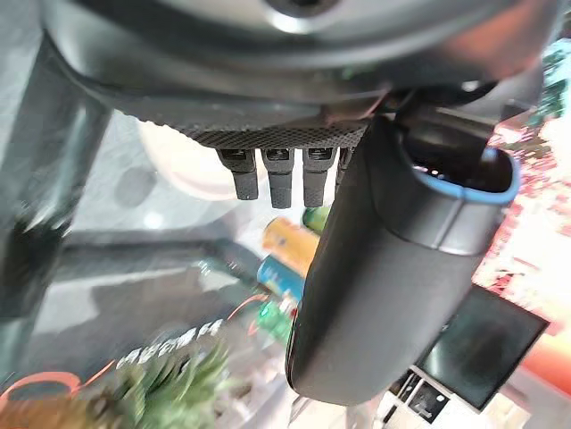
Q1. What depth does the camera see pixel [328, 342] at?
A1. 7.4 cm

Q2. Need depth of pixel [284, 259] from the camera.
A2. 39.3 cm

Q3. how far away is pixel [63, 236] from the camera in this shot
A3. 24.6 cm

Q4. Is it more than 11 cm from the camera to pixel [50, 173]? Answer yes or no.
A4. yes

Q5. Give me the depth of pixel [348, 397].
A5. 9.1 cm

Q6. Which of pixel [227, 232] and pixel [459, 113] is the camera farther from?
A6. pixel [227, 232]

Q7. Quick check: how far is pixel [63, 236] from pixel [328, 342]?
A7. 28.1 cm

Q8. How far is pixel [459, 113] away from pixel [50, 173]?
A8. 27.8 cm

